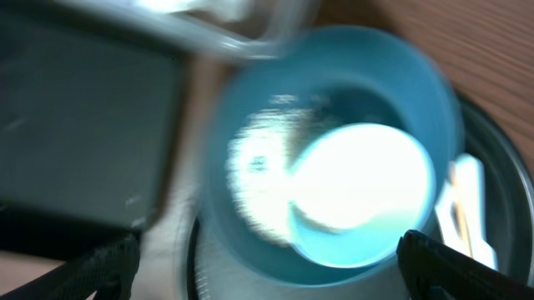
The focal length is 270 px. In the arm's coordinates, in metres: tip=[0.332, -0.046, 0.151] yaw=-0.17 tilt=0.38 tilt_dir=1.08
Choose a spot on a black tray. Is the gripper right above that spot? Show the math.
Black tray: at (214, 278)
Spot straight below the gripper: (247, 175)
Offset right in the picture ~ -0.030 m
Offset up in the picture ~ -0.105 m
Picture right, in the arm's axes = (cos(yaw), sin(yaw)) = (cos(-0.17), sin(-0.17)) = (0.986, -0.169)
Picture up, in the arm's axes = (-sin(yaw), cos(yaw)) = (0.169, 0.986)
Move = offset right * picture right + offset up * picture up = -0.030 * (0.986, -0.169) + (-0.105) * (0.169, 0.986) = (-0.047, -0.098) m
Goal = tip + move = (0.332, -0.046) + (-0.047, -0.098) = (0.285, -0.144) m
Length of the move = sqrt((-0.047)**2 + (-0.098)**2) = 0.109 m
Lined up (within 0.02 m)? 0.109 >= 0.02, so no
